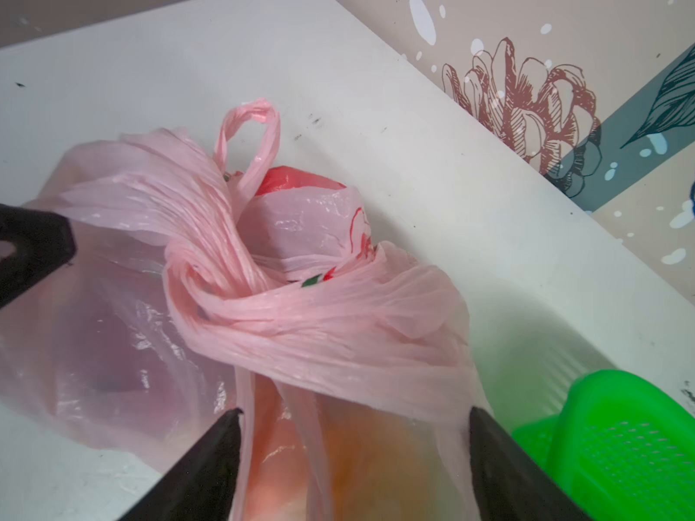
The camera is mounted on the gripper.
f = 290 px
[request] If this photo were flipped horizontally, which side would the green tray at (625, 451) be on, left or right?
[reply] left
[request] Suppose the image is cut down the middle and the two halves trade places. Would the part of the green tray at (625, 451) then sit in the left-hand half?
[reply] yes
